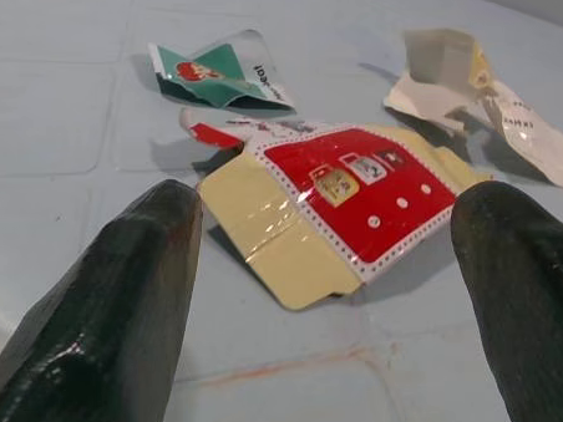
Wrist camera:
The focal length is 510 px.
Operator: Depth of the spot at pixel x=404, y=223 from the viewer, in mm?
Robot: 227
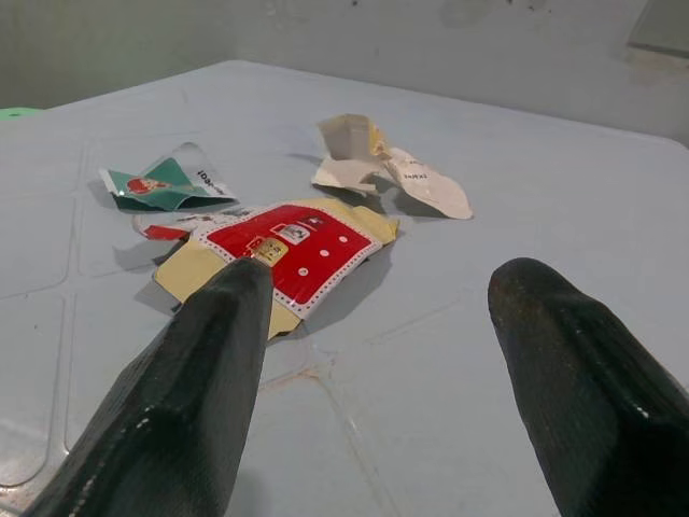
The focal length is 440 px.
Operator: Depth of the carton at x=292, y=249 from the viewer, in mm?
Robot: 255
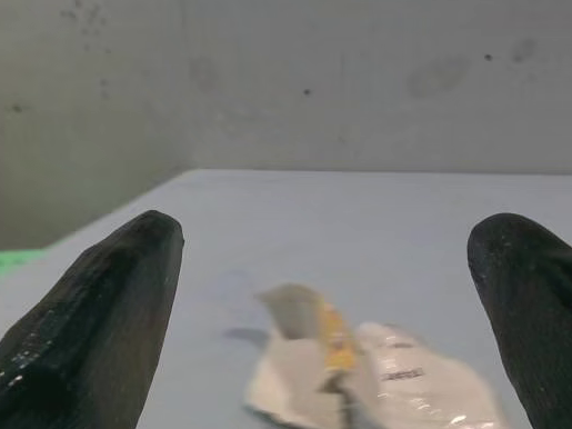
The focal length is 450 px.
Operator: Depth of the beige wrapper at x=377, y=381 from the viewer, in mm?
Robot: 229
